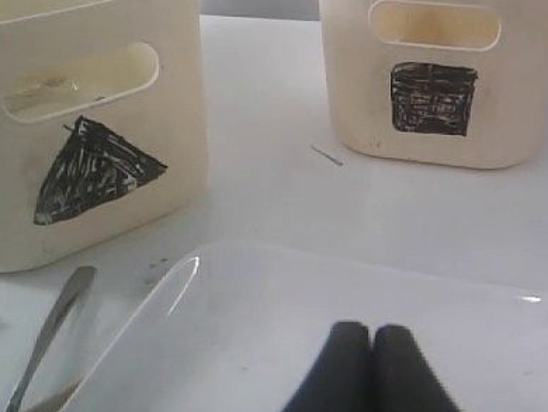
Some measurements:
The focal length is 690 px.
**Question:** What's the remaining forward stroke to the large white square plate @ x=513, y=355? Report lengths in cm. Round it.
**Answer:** 21

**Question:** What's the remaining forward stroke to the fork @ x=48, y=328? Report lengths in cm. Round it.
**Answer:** 23

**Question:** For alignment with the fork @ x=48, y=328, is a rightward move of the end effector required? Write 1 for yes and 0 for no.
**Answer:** 0

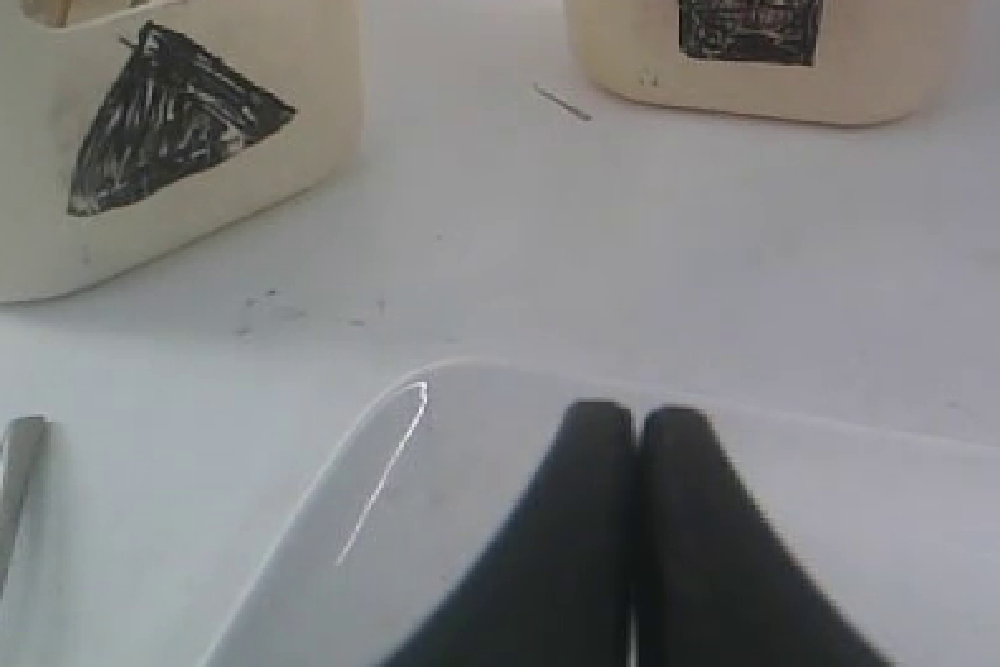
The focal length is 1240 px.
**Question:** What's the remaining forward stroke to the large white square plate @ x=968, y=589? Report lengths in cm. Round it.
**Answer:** 16

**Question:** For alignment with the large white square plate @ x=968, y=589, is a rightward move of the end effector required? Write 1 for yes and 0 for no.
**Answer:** 1

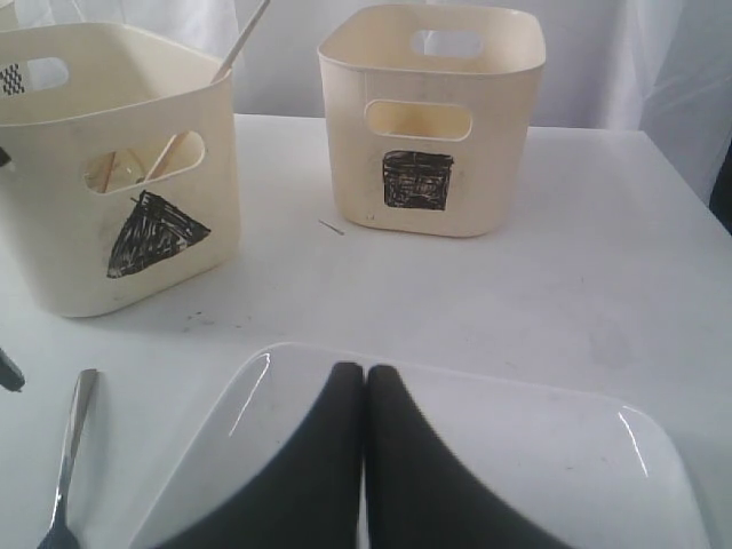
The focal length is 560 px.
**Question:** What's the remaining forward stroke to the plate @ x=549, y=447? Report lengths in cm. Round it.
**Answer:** 16

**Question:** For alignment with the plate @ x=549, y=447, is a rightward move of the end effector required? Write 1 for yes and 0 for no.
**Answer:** 1

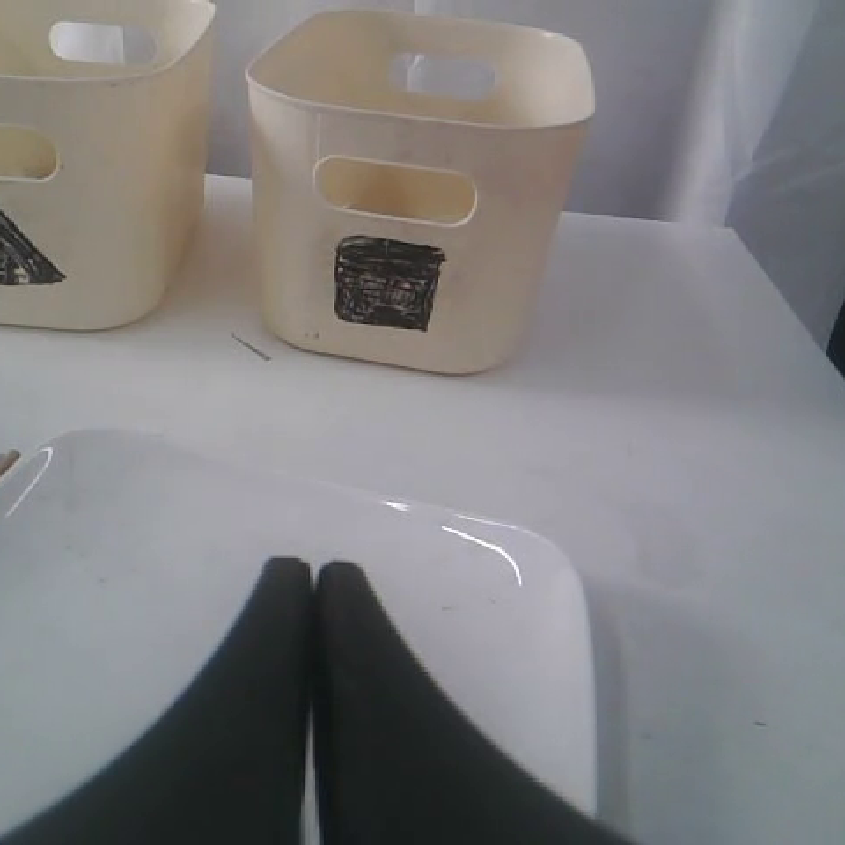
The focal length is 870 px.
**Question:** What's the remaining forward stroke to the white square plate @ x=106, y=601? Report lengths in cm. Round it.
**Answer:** 21

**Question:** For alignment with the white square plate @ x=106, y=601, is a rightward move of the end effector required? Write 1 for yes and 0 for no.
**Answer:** 0

